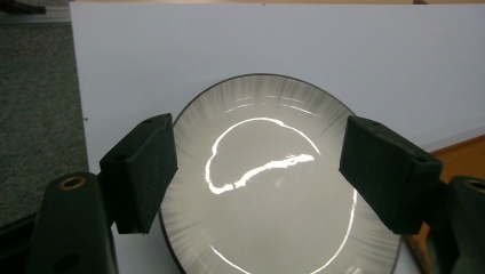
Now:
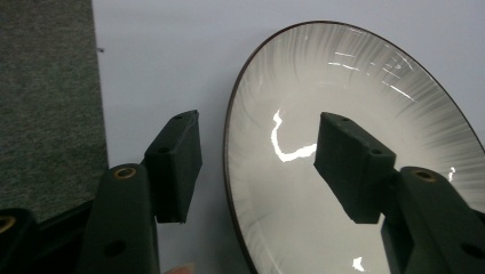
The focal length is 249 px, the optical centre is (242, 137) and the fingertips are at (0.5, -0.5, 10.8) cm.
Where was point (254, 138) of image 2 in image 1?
[189, 169]
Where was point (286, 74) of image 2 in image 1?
[218, 115]
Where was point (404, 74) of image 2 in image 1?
[319, 103]
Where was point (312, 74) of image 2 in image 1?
[243, 113]
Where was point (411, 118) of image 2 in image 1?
[331, 136]
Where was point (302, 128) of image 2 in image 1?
[236, 156]
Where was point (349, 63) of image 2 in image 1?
[273, 101]
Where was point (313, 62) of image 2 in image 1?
[241, 103]
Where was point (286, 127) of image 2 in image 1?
[221, 157]
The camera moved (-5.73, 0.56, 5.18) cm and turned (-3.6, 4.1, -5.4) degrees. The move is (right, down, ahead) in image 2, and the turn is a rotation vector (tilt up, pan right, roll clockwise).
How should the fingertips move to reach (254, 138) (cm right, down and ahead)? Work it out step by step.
Same point in image 1: (189, 169)
Lens distortion: small
Without the rotation = (189, 169) rotated by (3.6, -4.1, 5.4) degrees = (168, 148)
Shift in x = 168 − 254 = -86 px
Pixels from centre = 168 − 242 = -74 px
Depth = (focal length × move right − pixels from centre × move ahead) / shift = (249 × (-5.73) − (-74) × 5.18) / (-86) = (-1426.77 − (-383.32)) / (-86) = -1043.45 / (-86) = 12.1 cm
Right of the camera = (x − centre x) × depth / focal length = (254 − 242) × 12.1 / 249 = 0.6 cm
Down from the camera = (y − centre y) × depth / focal length = (138 − 137) × 12.1 / 249 = 0.0 cm
Offset = (right, down, depth) − fingertips = (0.6, 0.0, 12.1) − (0.5, -0.5, 10.8) = (0.1, 0.5, 1.3) cm
Between the fingers? maybe
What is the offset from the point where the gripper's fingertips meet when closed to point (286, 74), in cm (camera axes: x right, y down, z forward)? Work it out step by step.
Same point in image 1: (218, 115)
Lens distortion: small
Without the rotation = (218, 115) rotated by (3.6, -4.1, 5.4) degrees = (203, 96)
Shift in x = 203 − 286 = -83 px
Pixels from centre = 203 − 242 = -39 px
Depth = (focal length × move right − pixels from centre × move ahead) / shift = (249 × (-5.73) − (-39) × 5.18) / (-83) = (-1426.77 − (-202.02)) / (-83) = -1224.75 / (-83) = 14.8 cm
Right of the camera = (x − centre x) × depth / focal length = (286 − 242) × 14.8 / 249 = 2.6 cm
Down from the camera = (y − centre y) × depth / focal length = (74 − 137) × 14.8 / 249 = -3.7 cm
Offset = (right, down, depth) − fingertips = (2.6, -3.7, 14.8) − (0.5, -0.5, 10.8) = (2.1, -3.2, 4.0) cm
Between the fingers? no
